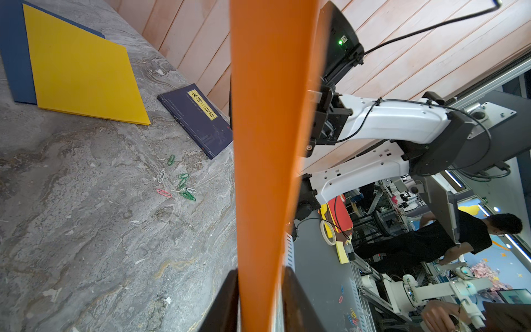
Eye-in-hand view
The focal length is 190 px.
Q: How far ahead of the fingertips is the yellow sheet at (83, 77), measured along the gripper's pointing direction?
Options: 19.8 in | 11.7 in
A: 11.7 in
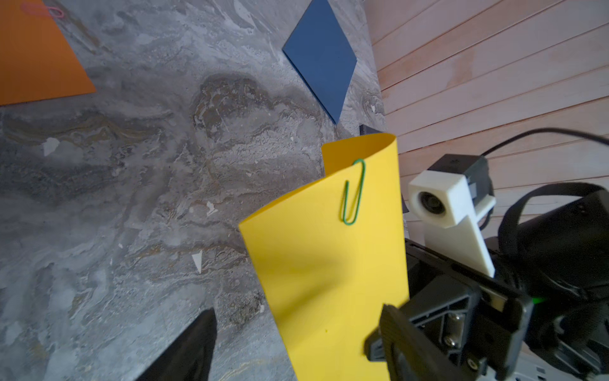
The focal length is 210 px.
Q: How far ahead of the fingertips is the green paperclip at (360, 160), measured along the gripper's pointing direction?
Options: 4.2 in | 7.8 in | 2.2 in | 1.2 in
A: 1.2 in
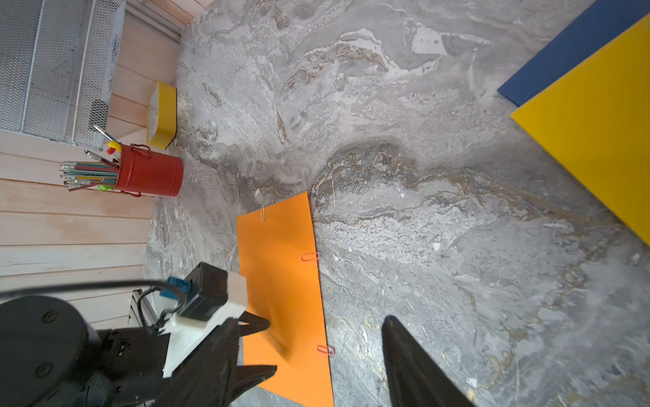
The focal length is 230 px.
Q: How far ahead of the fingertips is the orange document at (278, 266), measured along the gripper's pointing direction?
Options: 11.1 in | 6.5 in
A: 6.5 in
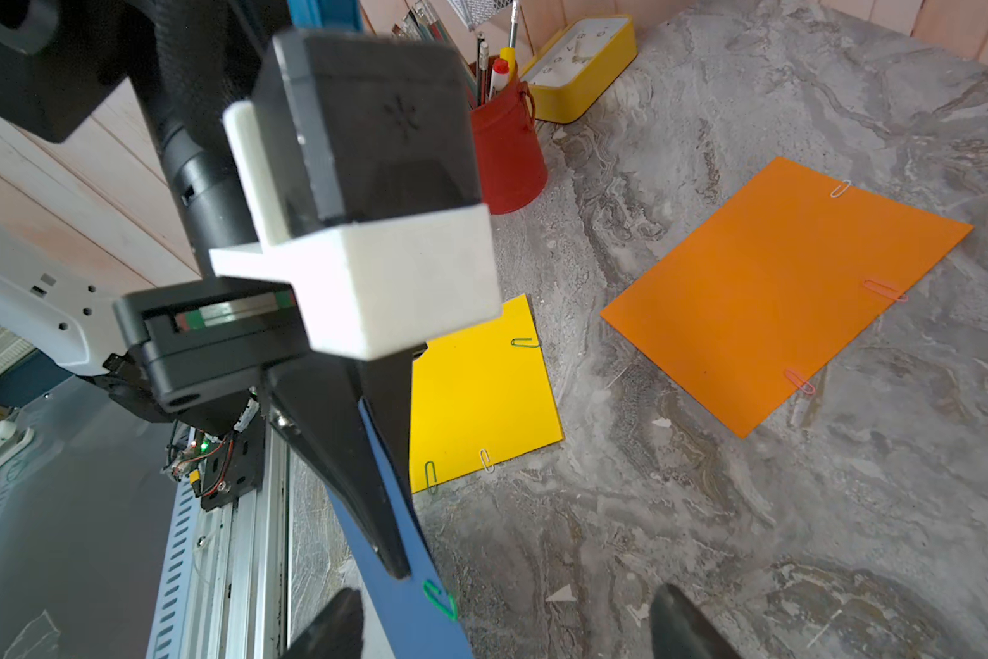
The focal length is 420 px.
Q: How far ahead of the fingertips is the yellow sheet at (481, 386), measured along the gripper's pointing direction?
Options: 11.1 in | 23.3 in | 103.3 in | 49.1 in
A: 11.1 in
